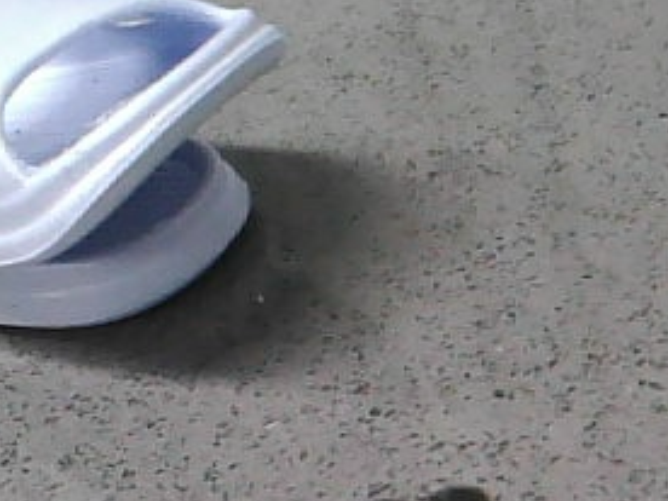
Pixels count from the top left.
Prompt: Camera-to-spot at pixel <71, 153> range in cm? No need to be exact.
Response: 29 centimetres

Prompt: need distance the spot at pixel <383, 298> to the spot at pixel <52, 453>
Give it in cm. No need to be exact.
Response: 10 centimetres

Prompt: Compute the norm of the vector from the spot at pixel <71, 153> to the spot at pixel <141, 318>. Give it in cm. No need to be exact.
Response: 8 centimetres

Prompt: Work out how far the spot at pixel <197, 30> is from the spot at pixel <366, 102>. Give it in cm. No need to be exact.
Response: 10 centimetres

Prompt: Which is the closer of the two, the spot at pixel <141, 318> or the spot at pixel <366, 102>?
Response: The spot at pixel <141, 318>

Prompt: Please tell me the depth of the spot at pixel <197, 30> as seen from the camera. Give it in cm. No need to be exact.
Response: 32 centimetres

